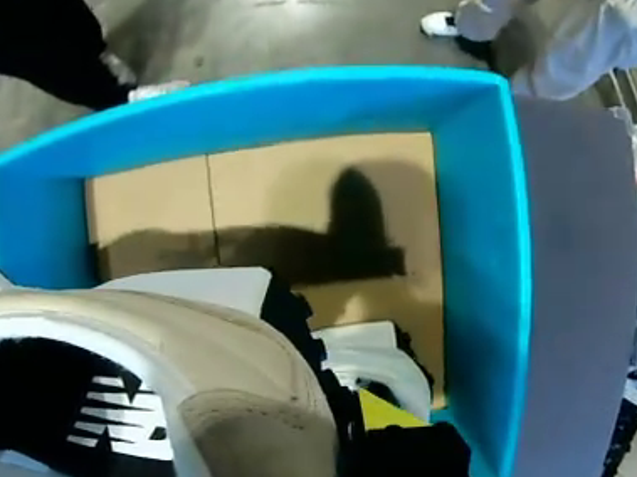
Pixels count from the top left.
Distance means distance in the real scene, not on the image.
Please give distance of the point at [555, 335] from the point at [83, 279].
524 millimeters
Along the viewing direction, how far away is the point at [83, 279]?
299 millimeters
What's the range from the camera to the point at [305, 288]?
323 millimeters
